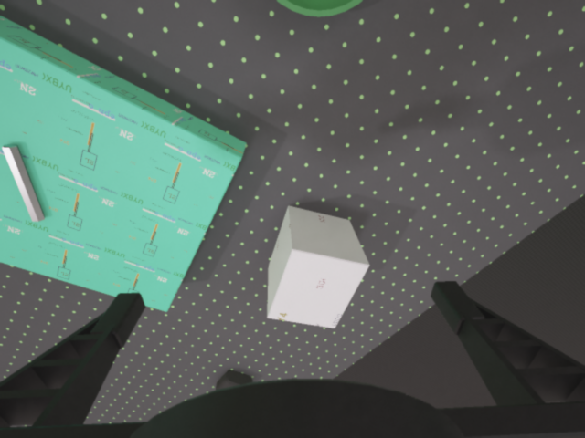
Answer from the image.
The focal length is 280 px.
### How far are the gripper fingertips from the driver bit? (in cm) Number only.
20.0

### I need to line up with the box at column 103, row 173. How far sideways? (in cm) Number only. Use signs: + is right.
-12.4

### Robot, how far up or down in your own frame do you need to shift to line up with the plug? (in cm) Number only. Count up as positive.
-28.5

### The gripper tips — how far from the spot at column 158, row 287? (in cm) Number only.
18.6

